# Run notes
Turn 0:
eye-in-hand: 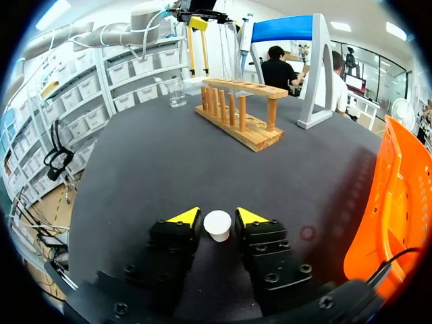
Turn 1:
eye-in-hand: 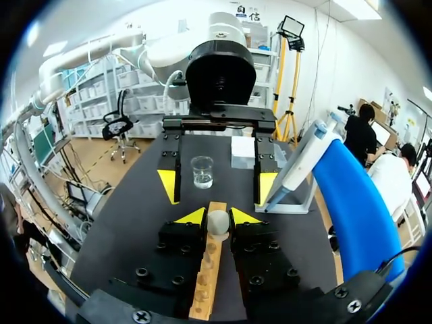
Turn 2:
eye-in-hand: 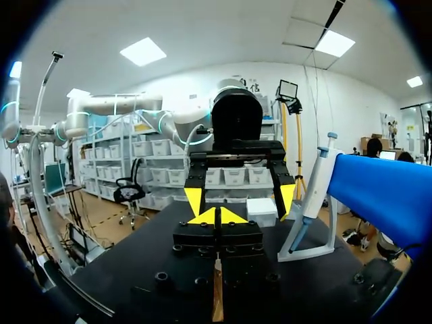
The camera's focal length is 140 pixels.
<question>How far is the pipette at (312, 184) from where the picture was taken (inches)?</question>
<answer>7.5</answer>
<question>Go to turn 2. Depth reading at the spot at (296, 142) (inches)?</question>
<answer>82.4</answer>
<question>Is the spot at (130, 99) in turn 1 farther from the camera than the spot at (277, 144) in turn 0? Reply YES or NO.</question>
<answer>YES</answer>
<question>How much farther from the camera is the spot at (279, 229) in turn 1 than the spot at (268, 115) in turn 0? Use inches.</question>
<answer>4.1</answer>
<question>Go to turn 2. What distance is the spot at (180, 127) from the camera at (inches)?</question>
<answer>13.6</answer>
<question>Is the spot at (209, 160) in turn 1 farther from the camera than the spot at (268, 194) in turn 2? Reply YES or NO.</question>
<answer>NO</answer>
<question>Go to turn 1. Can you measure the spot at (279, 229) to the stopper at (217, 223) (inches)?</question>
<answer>12.2</answer>
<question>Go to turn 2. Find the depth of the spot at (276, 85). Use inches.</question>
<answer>83.8</answer>
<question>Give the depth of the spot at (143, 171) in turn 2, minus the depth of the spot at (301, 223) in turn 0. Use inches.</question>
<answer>75.7</answer>
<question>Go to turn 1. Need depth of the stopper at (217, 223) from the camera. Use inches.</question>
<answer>3.4</answer>
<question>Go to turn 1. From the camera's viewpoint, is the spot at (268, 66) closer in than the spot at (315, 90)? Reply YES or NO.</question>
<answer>YES</answer>
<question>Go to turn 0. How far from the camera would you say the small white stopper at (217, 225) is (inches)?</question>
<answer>3.8</answer>
